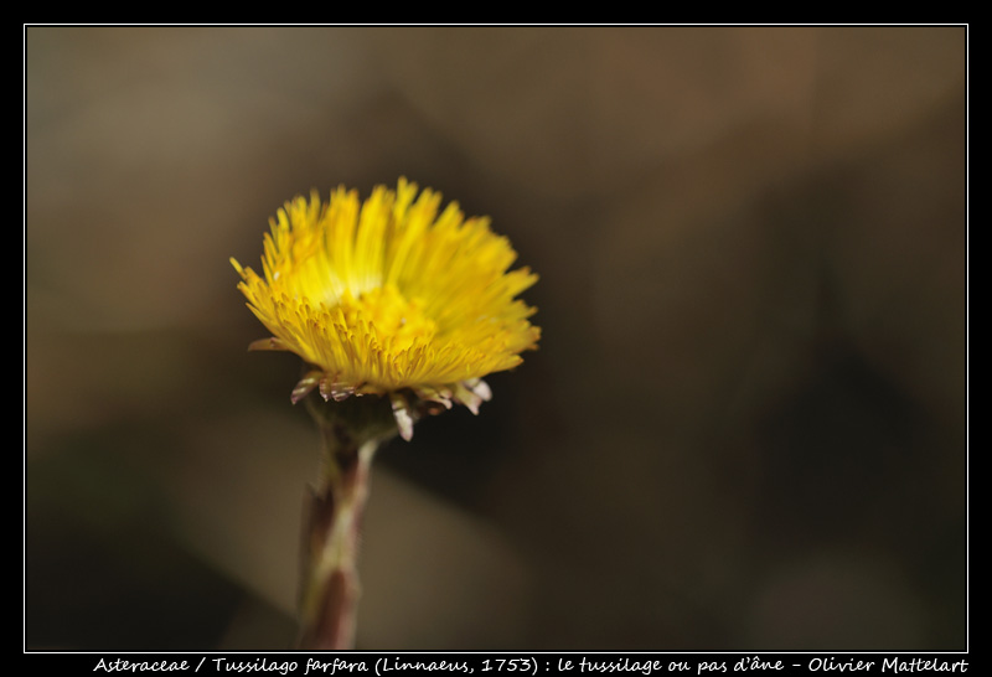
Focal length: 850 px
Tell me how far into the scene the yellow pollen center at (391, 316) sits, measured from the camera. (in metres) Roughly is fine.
Maybe 0.07 metres.
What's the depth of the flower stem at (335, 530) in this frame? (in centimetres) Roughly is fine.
Somewhere near 6 centimetres.
